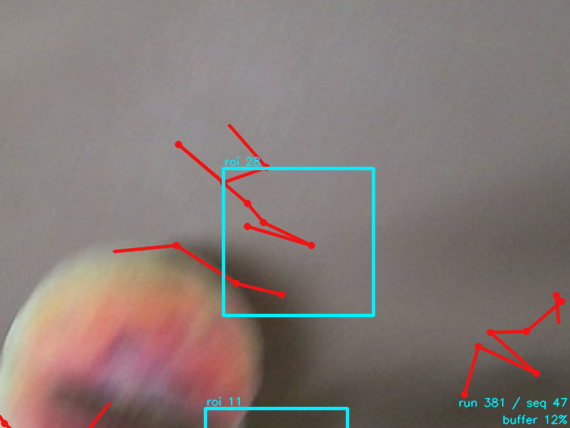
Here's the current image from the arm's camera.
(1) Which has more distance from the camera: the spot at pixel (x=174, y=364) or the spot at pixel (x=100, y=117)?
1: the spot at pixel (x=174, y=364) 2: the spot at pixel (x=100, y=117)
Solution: 2
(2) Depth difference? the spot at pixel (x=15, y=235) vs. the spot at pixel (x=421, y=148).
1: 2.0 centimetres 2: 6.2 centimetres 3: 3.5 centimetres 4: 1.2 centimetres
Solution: 3
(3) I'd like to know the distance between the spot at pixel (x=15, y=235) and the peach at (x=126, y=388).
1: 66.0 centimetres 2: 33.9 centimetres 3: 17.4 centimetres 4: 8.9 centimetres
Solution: 4
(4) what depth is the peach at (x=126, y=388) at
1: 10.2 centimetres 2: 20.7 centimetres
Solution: 2
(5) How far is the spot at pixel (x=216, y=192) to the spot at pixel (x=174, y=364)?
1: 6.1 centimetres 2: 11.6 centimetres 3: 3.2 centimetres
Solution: 1
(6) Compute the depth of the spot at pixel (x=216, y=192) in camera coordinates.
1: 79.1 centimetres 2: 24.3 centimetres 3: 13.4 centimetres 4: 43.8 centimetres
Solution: 2
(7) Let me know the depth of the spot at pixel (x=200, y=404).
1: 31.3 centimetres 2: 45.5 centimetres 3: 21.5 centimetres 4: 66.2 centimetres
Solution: 3
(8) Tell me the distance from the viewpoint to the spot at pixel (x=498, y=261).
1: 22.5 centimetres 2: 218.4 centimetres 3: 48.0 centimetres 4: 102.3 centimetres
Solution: 1
